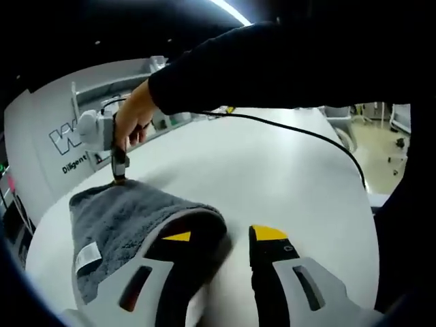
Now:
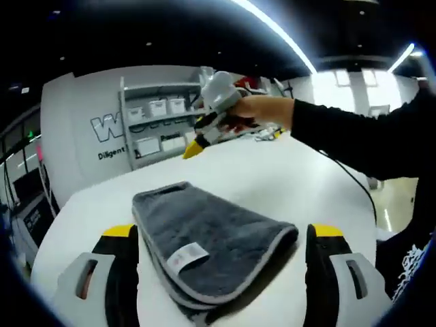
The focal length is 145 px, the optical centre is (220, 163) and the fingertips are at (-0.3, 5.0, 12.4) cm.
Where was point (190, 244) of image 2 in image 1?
[89, 245]
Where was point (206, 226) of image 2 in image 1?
[112, 221]
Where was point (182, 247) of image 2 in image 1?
[82, 249]
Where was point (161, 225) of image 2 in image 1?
[83, 226]
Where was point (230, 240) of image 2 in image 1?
[126, 237]
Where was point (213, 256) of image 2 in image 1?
[105, 259]
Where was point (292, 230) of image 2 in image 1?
[198, 213]
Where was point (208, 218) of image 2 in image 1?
[119, 211]
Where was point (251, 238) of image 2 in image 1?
[142, 229]
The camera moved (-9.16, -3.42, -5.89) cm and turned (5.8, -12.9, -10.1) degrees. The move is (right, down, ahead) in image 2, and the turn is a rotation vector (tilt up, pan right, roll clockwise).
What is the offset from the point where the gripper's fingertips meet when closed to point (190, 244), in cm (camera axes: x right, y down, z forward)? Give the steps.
In image 1: (89, 245)
Lens distortion: too large to triangulate
Depth ≈ 16.5 cm
Right of the camera ≈ -3.9 cm
Down from the camera ≈ 10.5 cm
From the fingertips = (right, down, depth) - fingertips = (-3.9, 10.5, 16.5) - (-0.3, 5.0, 12.4) = (-3.6, 5.5, 4.1) cm
Between the fingers? no
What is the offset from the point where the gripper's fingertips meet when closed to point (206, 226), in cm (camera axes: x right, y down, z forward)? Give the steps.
In image 1: (112, 221)
Lens distortion: too large to triangulate
Depth ≈ 21.1 cm
Right of the camera ≈ -2.1 cm
Down from the camera ≈ 9.9 cm
From the fingertips = (right, down, depth) - fingertips = (-2.1, 9.9, 21.1) - (-0.3, 5.0, 12.4) = (-1.8, 4.9, 8.7) cm
Between the fingers? no
